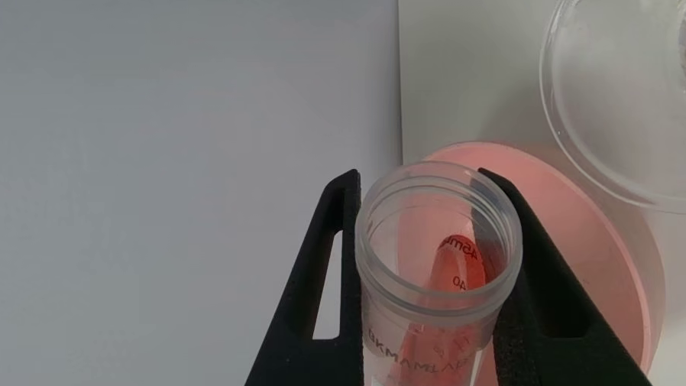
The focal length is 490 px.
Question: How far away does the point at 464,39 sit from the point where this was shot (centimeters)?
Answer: 30.2cm

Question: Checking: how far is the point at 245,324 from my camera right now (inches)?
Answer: 12.6in

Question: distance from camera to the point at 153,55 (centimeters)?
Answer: 25.0cm

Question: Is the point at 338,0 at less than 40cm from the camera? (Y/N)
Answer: Y

